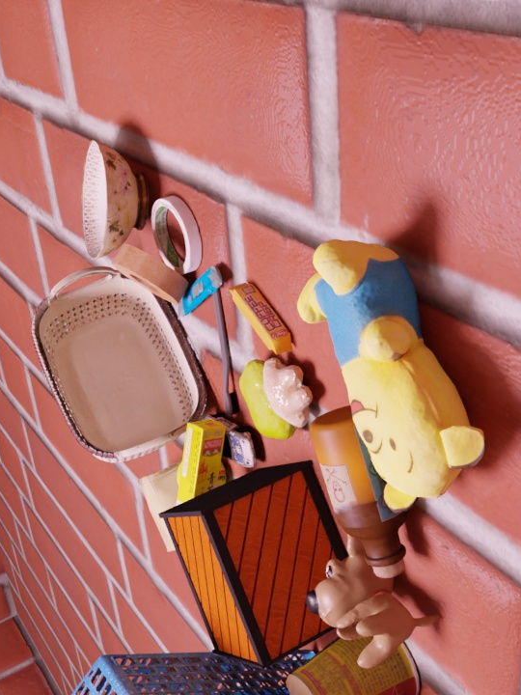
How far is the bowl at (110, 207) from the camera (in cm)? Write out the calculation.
Edges: (96, 141), (96, 259)
Real size ~ 14.5 cm
Size in pixels = 259 - 141 = 118 px
Focal length ~ 890 px
Depth = focal length * real size / size in pixels = 890 * 14.5 / 118 = 109.4 cm
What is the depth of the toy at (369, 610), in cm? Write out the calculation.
Edges: (347, 538), (438, 620)
Real size ~ 11.9 cm
Size in pixels = sqrt((438 - 347)**2 + (620 - 538)**2) = 122 px
Depth = focal length * real size / size in pixels = 890 * 11.9 / 122 = 86.8 cm
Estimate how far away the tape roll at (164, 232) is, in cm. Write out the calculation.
Edges: (167, 195), (186, 274)
Real size ~ 9.6 cm
Size in pixels = sqrt((186 - 167)**2 + (274 - 195)**2) = 81 px
Depth = focal length * real size / size in pixels = 890 * 9.6 / 81 = 105.5 cm
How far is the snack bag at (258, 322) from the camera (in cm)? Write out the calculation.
Edges: (238, 284), (288, 352)
Real size ~ 8.7 cm
Size in pixels = sqrt((288 - 238)**2 + (352 - 284)**2) = 84 px
Depth = focal length * real size / size in pixels = 890 * 8.7 / 84 = 92.2 cm
